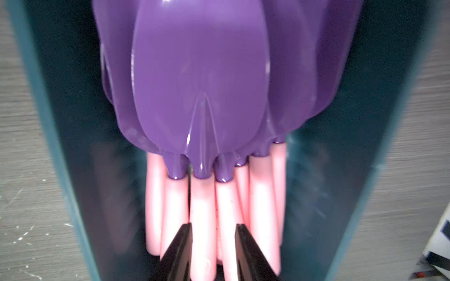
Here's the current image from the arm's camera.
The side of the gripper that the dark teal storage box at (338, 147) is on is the right.
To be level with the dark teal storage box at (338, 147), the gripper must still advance 3 cm.
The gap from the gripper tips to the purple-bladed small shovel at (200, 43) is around 9 cm.
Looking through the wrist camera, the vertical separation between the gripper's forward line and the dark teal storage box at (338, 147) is 4 cm up.
